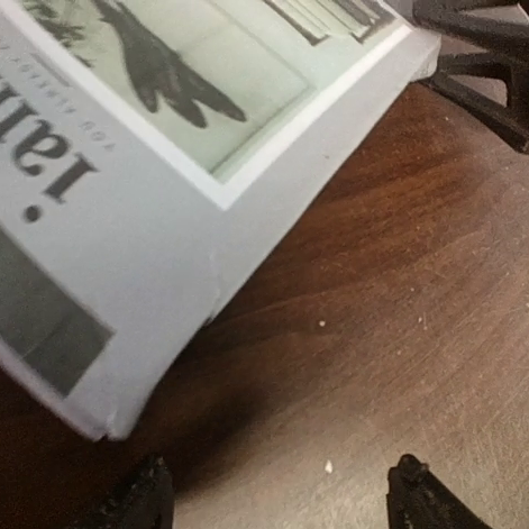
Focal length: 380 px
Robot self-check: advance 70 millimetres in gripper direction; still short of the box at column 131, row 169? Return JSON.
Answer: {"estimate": false}
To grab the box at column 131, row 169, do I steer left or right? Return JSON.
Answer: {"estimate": "left"}
